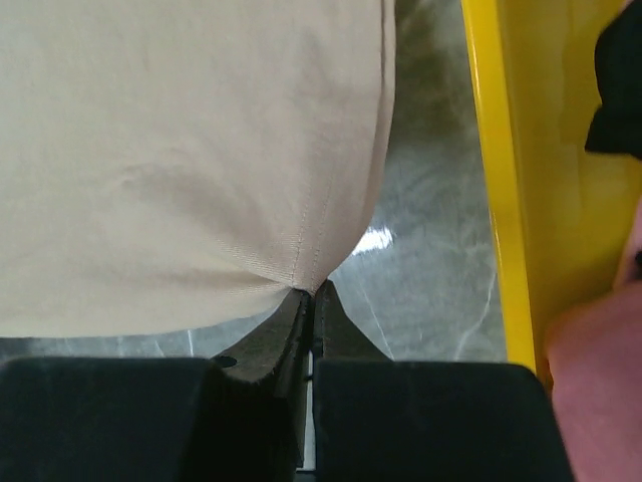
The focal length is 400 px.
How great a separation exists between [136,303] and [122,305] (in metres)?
0.014

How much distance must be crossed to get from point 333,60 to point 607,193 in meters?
0.158

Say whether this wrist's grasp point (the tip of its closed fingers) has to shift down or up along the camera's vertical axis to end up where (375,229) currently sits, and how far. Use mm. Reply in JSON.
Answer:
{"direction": "up", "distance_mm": 25}

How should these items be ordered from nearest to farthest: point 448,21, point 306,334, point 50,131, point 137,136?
point 306,334 < point 448,21 < point 137,136 < point 50,131

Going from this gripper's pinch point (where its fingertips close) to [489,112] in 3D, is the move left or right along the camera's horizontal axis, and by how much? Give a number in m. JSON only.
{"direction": "right", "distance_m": 0.068}

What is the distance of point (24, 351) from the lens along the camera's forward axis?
41.9 centimetres

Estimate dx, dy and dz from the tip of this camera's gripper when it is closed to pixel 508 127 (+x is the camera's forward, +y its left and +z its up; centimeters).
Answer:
(0.5, -7.6, 6.3)

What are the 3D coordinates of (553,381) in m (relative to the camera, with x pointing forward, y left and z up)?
(0.188, -0.108, -0.068)

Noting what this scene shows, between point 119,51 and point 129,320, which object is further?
point 129,320

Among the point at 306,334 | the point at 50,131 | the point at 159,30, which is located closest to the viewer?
the point at 306,334

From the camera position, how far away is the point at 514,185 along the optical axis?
0.527 ft

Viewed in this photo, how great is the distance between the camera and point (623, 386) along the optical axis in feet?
0.519

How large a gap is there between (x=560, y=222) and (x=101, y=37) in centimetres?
30.4

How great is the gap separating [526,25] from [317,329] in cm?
18.4

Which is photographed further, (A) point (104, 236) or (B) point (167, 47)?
(A) point (104, 236)

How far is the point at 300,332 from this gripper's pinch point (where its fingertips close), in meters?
0.055

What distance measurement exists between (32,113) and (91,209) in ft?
0.278

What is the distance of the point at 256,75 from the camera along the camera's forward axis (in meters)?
0.227

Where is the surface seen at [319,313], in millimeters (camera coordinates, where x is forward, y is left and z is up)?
(107, 3, -20)

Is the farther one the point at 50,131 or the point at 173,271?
the point at 50,131

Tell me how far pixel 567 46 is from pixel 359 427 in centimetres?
22.0

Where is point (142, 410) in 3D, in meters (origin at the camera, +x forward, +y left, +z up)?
(0.031, 0.015, -0.014)

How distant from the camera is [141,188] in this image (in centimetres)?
26.7

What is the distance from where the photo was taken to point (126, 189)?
274 millimetres

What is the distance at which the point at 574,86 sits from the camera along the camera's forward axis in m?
0.191

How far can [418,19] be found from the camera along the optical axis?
0.670 ft

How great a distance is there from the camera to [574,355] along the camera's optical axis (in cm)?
17.9
